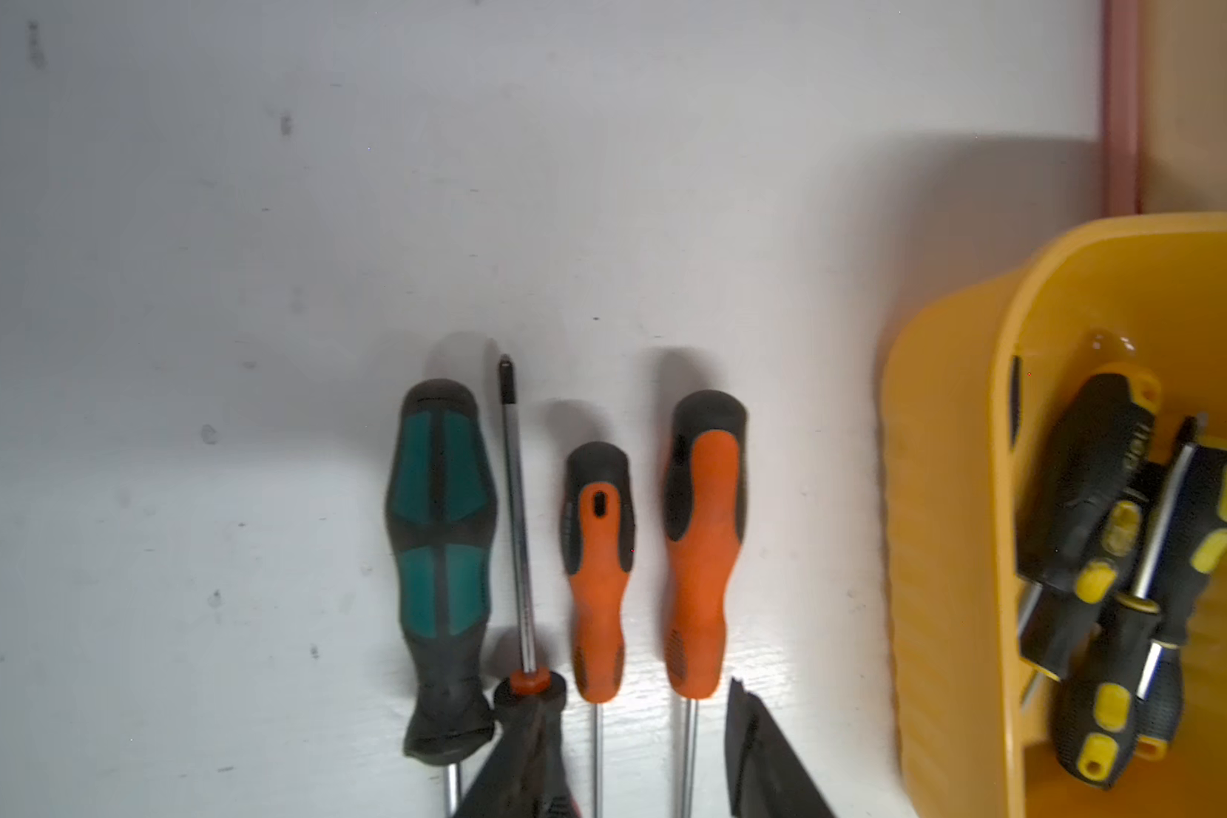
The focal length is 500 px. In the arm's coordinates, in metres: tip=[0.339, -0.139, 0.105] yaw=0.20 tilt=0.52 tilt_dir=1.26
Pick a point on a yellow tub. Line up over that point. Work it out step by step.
Yellow tub: pixel (1219, 293)
Spot straight below the gripper: (580, 596)
Gap right in the picture ≈ 0.230 m
Gap up in the picture ≈ 0.096 m
Picture right, in the arm's axes = (cos(yaw), sin(yaw)) = (cos(0.20), sin(0.20)) = (0.980, 0.199)
Picture up, in the arm's axes = (-sin(yaw), cos(yaw)) = (-0.199, 0.980)
Move = gap right × picture right + gap up × picture up = 0.230 × (0.980, 0.199) + 0.096 × (-0.199, 0.980) = (0.206, 0.140) m
New position = tip + move = (0.339, -0.139) + (0.206, 0.140) = (0.545, 0.001) m
Length of the move = √(0.206² + 0.140²) = 0.249 m
Lined up before the move (within 0.02 m)? 0.249 ≥ 0.02, so no
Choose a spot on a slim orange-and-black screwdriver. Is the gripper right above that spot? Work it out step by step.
Slim orange-and-black screwdriver: pixel (707, 497)
Spot straight below the gripper: (580, 596)
Gap right in the picture ≈ 0.039 m
Gap up in the picture ≈ 0.031 m
Picture right, in the arm's axes = (cos(yaw), sin(yaw)) = (cos(0.20), sin(0.20)) = (0.980, 0.199)
Picture up, in the arm's axes = (-sin(yaw), cos(yaw)) = (-0.199, 0.980)
Move = gap right × picture right + gap up × picture up = 0.039 × (0.980, 0.199) + 0.031 × (-0.199, 0.980) = (0.032, 0.038) m
New position = tip + move = (0.339, -0.139) + (0.032, 0.038) = (0.371, -0.101) m
Length of the move = √(0.032² + 0.038²) = 0.050 m
Lined up (within 0.02 m)? 0.050 ≥ 0.02, so no
